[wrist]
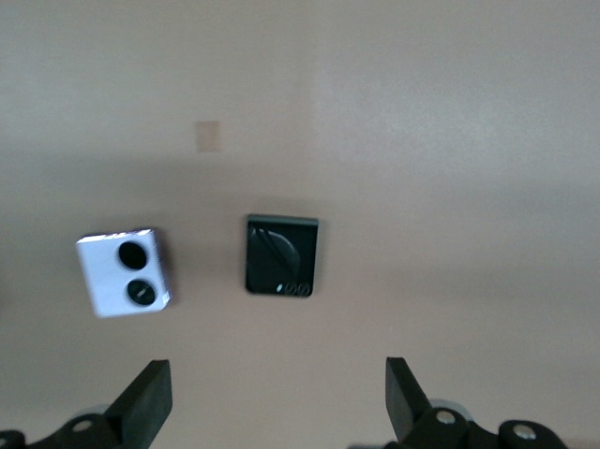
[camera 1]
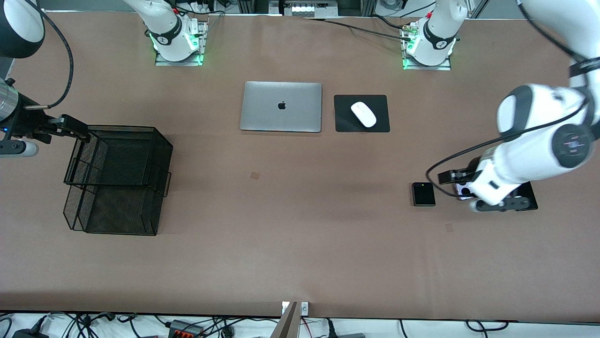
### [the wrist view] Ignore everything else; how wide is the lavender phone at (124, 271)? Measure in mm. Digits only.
80

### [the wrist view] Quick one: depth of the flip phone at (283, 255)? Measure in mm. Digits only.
374

